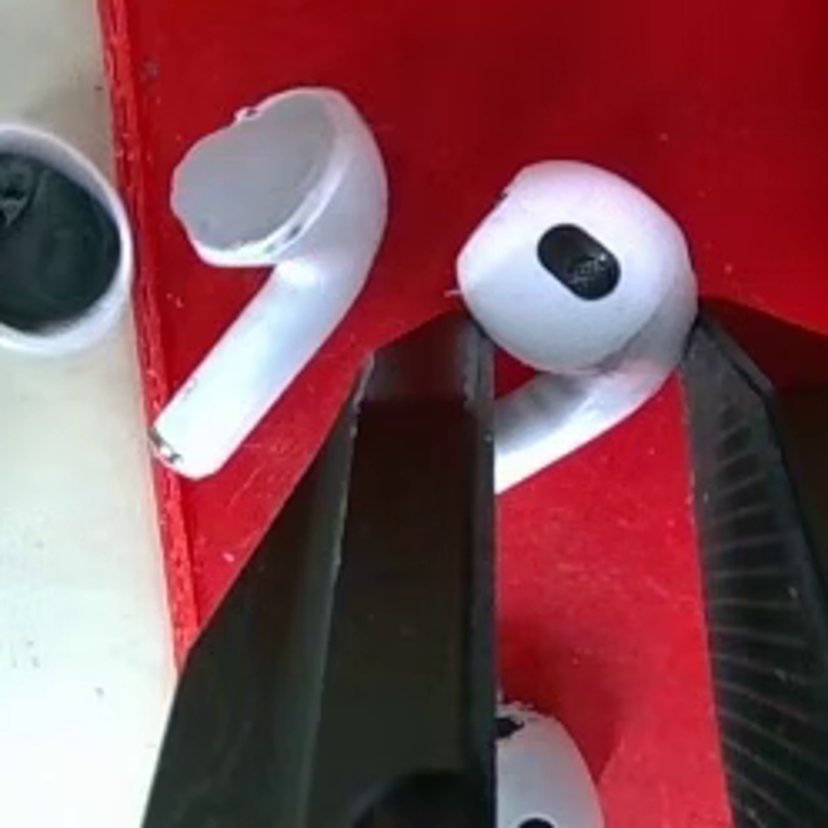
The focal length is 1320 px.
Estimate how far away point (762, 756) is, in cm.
7.7
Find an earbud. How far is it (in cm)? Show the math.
Location: (278, 191)
Opposite edges: (262, 415), (288, 92)
Size in the image = sqrt((288 - 262)**2 + (415 - 92)**2) = 324 px
Physical size ~ 2.6 cm
Distance from the camera = focal length * physical size / size in the image = 1320 * 2.6 / 324 = 10.6 cm
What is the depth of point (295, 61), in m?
0.12
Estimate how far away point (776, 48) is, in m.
0.12
